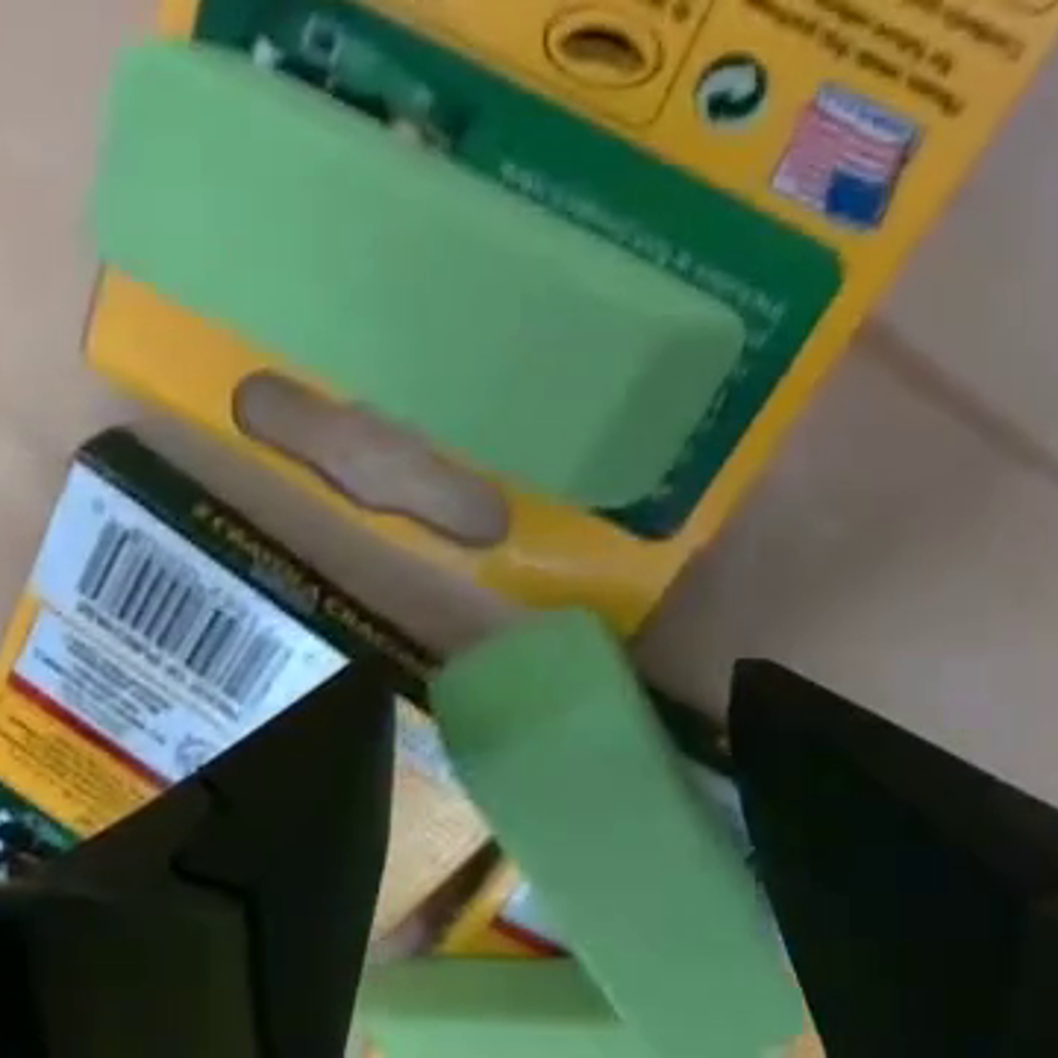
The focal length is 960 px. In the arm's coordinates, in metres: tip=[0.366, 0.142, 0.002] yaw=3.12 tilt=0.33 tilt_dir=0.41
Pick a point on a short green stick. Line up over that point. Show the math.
Short green stick: at (559, 794)
Going straight down, the gripper lands at: (566, 696)
Gap right in the image ≈ 0.001 m
Gap up in the image ≈ -0.006 m
Image right, in the arm's axes = (cos(yaw), sin(yaw)) = (cos(3.12), sin(3.12)) = (-1.000, 0.022)
Image up, in the arm's axes = (-sin(yaw), cos(yaw)) = (-0.022, -1.000)
Move = gap right * image right + gap up * image up = 0.001 * (-1.000, 0.022) + (-0.006) * (-0.022, -1.000) = (-0.001, 0.006) m
Goal = tip + move = (0.366, 0.142) + (-0.001, 0.006) = (0.365, 0.148) m
Distance to move = sqrt((-0.001)^2 + 0.006^2) = 0.006 m
Lined up before moving (within 0.02 m)? 0.006 < 0.02, so yes
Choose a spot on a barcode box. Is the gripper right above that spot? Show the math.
Barcode box: at (136, 636)
Going straight down, the gripper lands at: (566, 696)
Gap right in the image ≈ -0.059 m
Gap up in the image ≈ -0.004 m
Image right, in the arm's axes = (cos(yaw), sin(yaw)) = (cos(3.12), sin(3.12)) = (-1.000, 0.022)
Image up, in the arm's axes = (-sin(yaw), cos(yaw)) = (-0.022, -1.000)
Move = gap right * image right + gap up * image up = -0.059 * (-1.000, 0.022) + (-0.004) * (-0.022, -1.000) = (0.059, 0.003) m
Goal = tip + move = (0.366, 0.142) + (0.059, 0.003) = (0.425, 0.145) m
Distance to move = sqrt(0.059^2 + 0.003^2) = 0.059 m
Lined up (within 0.02 m)? 0.059 >= 0.02, so no
